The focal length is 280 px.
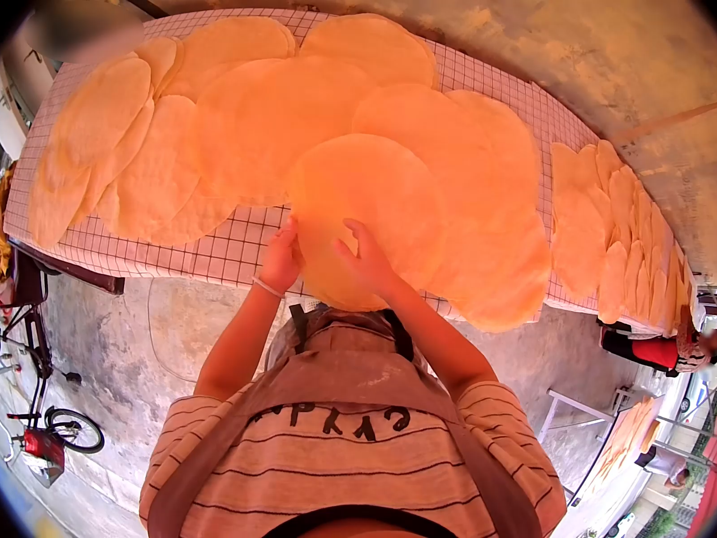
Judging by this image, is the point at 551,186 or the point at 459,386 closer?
the point at 459,386

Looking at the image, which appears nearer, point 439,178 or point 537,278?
point 439,178

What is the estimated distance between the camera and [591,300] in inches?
30.81

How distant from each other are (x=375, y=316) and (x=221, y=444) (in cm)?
42.2

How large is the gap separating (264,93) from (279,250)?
39.2cm

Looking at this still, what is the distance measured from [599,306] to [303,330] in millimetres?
1110

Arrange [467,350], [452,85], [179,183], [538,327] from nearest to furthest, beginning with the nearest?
[467,350] → [179,183] → [452,85] → [538,327]

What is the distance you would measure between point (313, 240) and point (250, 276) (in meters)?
0.150

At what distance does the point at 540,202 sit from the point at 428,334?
59.2cm

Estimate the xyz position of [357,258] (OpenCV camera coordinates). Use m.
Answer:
(-0.001, -0.015, 0.411)

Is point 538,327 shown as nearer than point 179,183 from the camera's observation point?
No

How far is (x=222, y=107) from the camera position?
1.628 feet

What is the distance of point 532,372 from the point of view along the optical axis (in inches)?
65.27

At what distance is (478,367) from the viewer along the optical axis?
375 mm

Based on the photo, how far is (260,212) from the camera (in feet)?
1.774

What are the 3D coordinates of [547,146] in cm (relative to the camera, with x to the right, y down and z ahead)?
(61.0, -40.1, 67.4)

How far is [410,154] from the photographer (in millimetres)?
572

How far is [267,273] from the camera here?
427mm

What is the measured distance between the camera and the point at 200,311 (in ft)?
3.980

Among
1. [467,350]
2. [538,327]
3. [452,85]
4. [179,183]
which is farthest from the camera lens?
[538,327]

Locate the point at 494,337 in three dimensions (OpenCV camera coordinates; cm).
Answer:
(82.0, 41.1, 148.7)

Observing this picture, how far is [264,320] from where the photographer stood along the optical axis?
0.405 meters

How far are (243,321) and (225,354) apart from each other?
5.6 cm
